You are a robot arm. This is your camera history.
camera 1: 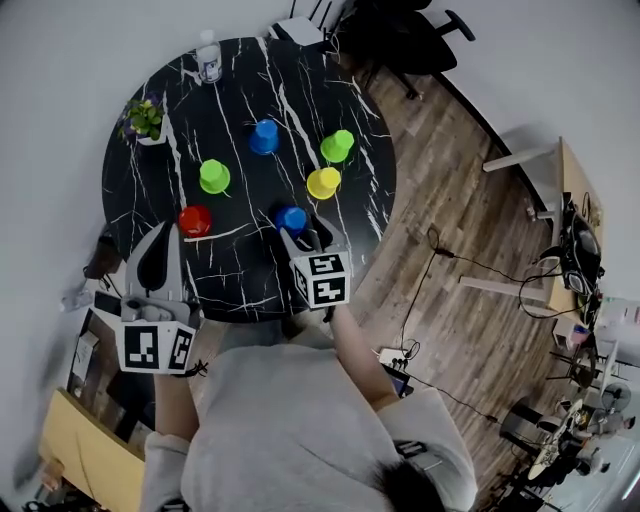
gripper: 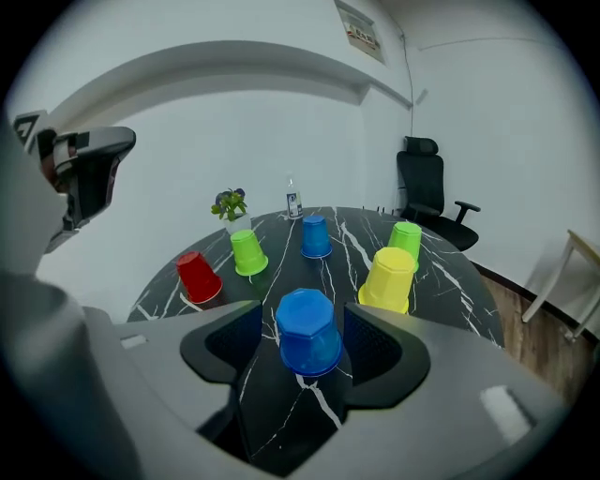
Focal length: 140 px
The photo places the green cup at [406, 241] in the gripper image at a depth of 19.9 cm.
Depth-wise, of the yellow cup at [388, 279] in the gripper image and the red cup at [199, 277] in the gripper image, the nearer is the yellow cup.
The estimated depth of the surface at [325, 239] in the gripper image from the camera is 29.7 cm.
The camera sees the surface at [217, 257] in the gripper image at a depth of 34.4 cm.
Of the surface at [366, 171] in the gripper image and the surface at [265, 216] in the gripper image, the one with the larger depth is the surface at [366, 171] in the gripper image.
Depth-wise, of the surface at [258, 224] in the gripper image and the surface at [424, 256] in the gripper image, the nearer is the surface at [424, 256] in the gripper image.
